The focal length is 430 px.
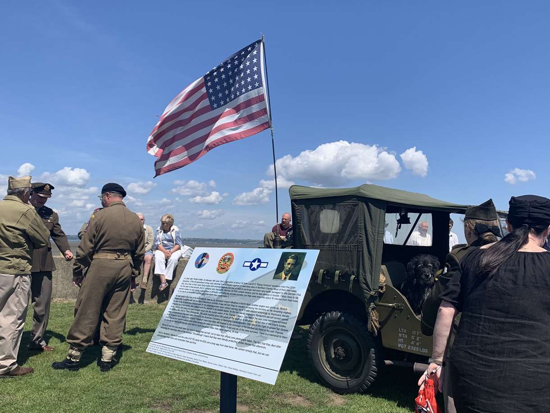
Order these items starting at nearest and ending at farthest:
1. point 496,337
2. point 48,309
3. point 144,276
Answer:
point 496,337 → point 48,309 → point 144,276

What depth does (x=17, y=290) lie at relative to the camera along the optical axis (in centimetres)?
480

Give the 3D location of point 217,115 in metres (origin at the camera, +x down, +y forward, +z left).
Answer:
(-1.26, 5.99, 0.80)

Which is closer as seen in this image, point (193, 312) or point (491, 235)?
point (193, 312)

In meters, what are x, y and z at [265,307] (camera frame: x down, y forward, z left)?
(0.54, 2.32, 0.05)

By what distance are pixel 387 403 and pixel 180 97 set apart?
15.7 ft

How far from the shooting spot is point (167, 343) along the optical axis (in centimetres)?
258

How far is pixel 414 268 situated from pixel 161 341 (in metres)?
3.10

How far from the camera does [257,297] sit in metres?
2.38

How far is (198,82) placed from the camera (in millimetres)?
6200

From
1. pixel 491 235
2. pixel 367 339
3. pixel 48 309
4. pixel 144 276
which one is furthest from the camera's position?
pixel 144 276

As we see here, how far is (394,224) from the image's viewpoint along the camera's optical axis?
5.96 m

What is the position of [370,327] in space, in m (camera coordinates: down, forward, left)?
(1.22, 4.41, -0.96)

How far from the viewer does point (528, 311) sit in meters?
1.95

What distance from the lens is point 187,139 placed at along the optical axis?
616cm

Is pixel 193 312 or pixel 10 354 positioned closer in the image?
pixel 193 312

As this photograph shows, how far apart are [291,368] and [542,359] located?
151 inches

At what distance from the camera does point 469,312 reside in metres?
2.13

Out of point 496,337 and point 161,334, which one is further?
point 161,334

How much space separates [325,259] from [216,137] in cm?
231

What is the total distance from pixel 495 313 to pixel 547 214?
53cm

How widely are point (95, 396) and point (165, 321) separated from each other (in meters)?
2.24

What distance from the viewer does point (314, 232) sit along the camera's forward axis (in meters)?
4.94
